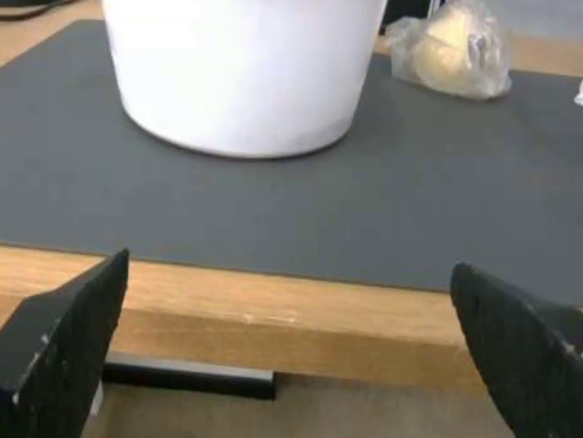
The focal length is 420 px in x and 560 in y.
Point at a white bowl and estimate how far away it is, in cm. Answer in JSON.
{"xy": [240, 60], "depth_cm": 23.7}
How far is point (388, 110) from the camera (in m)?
0.376
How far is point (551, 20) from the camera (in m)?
2.942
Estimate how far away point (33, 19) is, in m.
0.489
